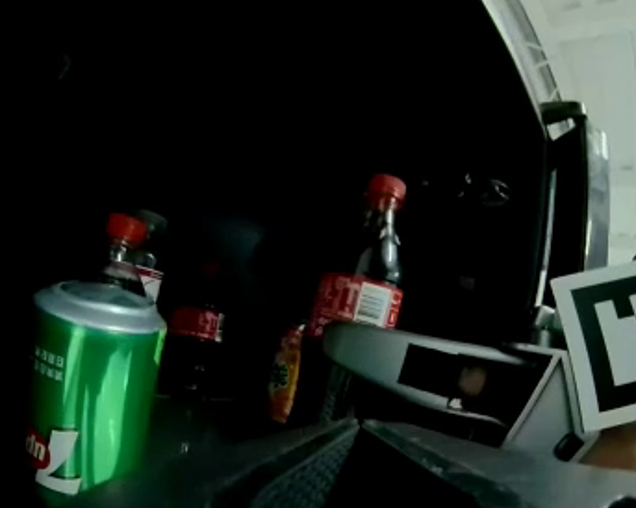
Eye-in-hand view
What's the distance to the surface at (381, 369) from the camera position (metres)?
0.125 m.
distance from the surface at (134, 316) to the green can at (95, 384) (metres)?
0.033 m.
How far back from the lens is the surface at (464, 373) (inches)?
4.4 in.
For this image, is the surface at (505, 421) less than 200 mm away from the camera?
Yes.
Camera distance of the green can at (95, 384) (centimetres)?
9.3 cm.
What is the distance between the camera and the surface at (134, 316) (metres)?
0.106 m.
